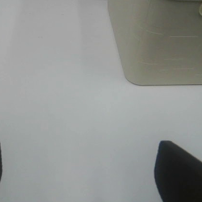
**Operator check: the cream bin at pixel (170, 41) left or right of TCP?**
right

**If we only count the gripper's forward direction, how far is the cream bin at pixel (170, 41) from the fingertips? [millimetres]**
298 millimetres

